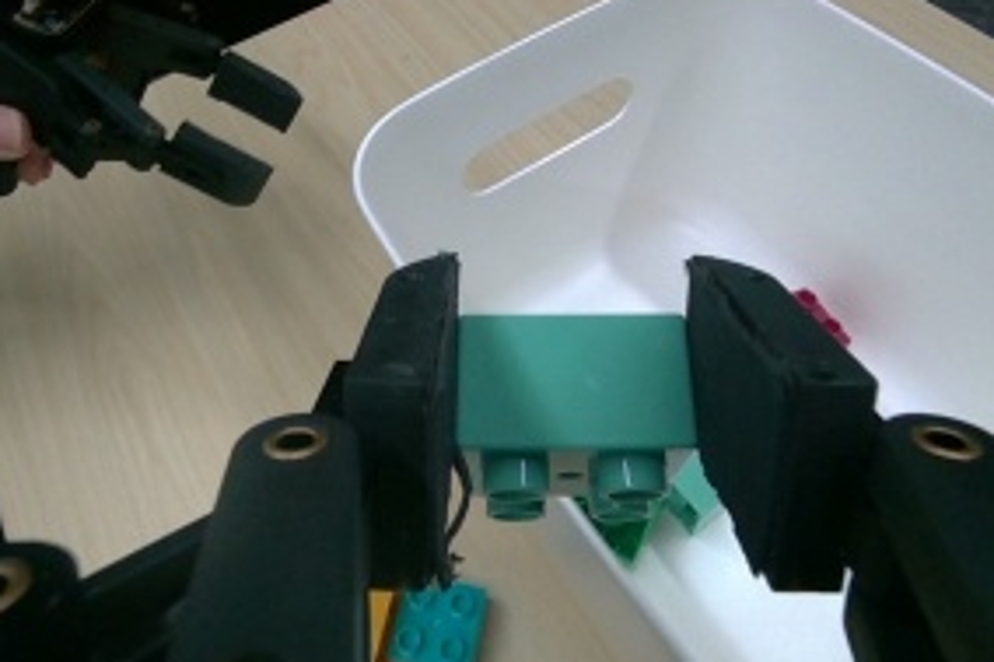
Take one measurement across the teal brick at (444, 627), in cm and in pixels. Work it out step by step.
Actual size ≈ 3.1 cm
Opposite edges: (398, 618), (481, 634)
Size in pixels = √((481 - 398)² + (634 - 618)²) = 85 px
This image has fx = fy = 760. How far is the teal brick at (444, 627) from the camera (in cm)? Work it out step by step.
Depth = focal length · actual size / size in pixels = 760 · 3.1 / 85 = 27.7 cm
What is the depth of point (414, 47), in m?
0.51
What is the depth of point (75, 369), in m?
0.38
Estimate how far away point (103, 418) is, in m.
0.37
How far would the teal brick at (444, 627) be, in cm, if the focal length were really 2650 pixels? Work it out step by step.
Depth = focal length · actual size / size in pixels = 2650 · 3.1 / 85 = 96.6 cm
